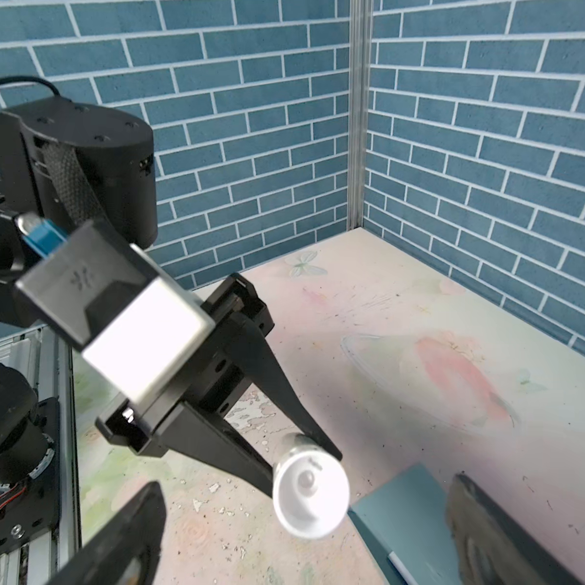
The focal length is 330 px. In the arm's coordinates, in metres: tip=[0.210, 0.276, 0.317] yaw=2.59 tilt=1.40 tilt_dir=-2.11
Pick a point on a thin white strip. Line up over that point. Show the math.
Thin white strip: pixel (397, 561)
Spot straight below the gripper: (302, 541)
Gap right in the picture ~ 0.086 m
Gap up in the picture ~ 0.078 m (measured in the arm's xy plane; from this camera angle, the point appears below the landing spot)
Picture right, in the arm's axes = (cos(yaw), sin(yaw)) = (cos(2.59), sin(2.59)) = (-0.852, 0.524)
Picture up, in the arm's axes = (-sin(yaw), cos(yaw)) = (-0.524, -0.852)
Move = gap right * picture right + gap up * picture up = 0.086 * (-0.852, 0.524) + 0.078 * (-0.524, -0.852) = (-0.114, -0.021) m
New position = tip + move = (0.210, 0.276) + (-0.114, -0.021) = (0.096, 0.255) m
Distance to move = sqrt((-0.114)**2 + (-0.021)**2) = 0.116 m
Lined up before the move (within 0.02 m)? 0.116 >= 0.02, so no
